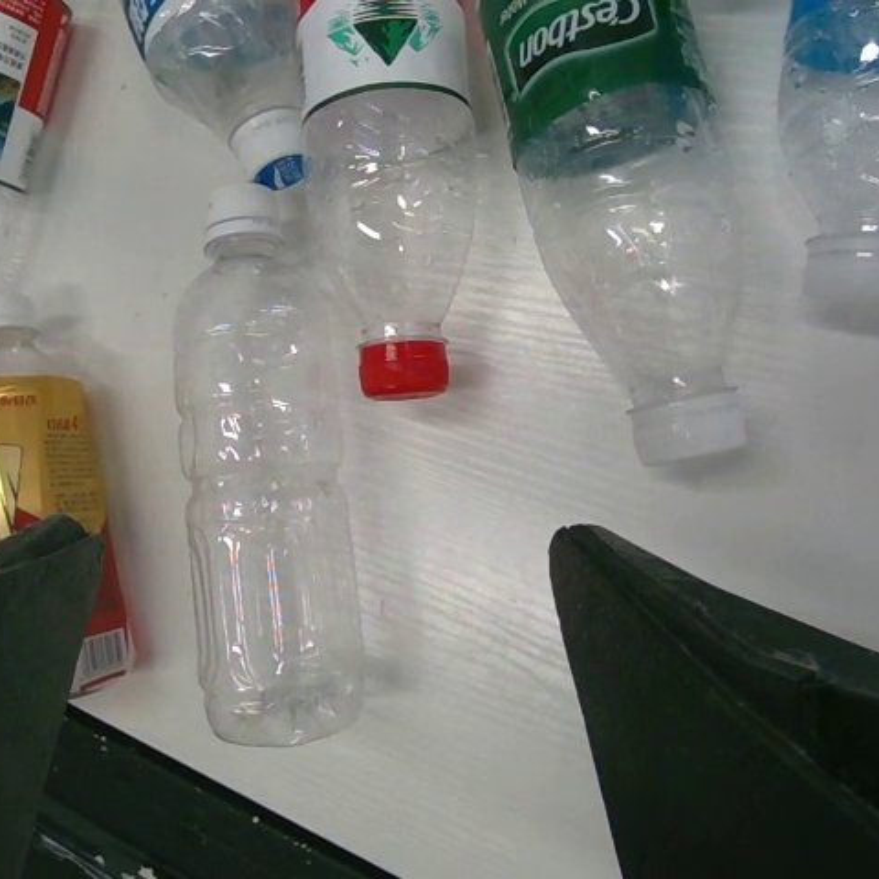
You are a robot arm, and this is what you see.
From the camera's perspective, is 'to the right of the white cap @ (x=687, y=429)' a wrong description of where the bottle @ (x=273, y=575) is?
yes
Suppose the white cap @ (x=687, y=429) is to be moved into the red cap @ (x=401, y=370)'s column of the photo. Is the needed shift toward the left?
yes
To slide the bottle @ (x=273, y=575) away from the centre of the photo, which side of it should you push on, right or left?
right
